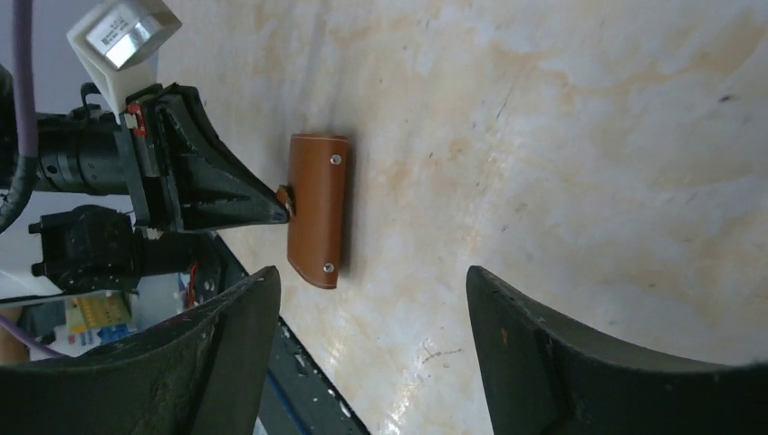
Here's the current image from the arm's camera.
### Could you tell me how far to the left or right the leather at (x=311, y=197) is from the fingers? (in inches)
2 in left

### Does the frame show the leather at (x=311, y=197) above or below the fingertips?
above

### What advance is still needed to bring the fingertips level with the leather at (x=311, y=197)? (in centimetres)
11 cm

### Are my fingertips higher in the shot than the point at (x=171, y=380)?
yes

